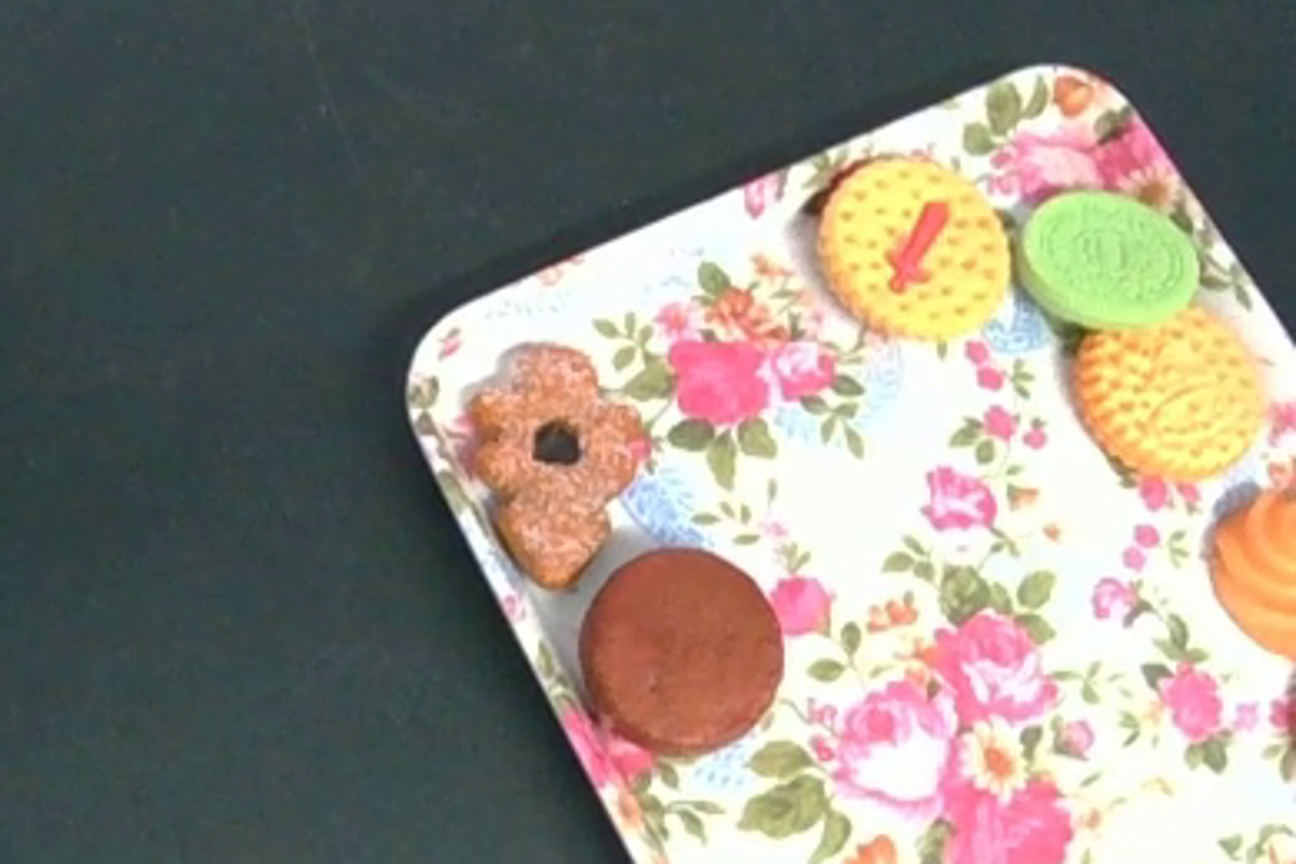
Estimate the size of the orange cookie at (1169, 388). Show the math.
Physical span ≈ 3.9 cm
Opposite edges: (1152, 327), (1195, 481)
Span in pixels = √((1195 − 1152)² + (481 − 327)²) = 160 px
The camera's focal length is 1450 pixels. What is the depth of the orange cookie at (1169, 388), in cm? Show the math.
Distance = focal length × physical span / span in pixels = 1450 × 3.9 / 160 = 35.3 cm
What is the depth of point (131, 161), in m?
0.346
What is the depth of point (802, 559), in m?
0.337
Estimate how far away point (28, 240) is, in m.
0.336
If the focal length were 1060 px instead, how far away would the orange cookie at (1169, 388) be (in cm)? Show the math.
Distance = focal length × physical span / span in pixels = 1060 × 3.9 / 160 = 25.8 cm
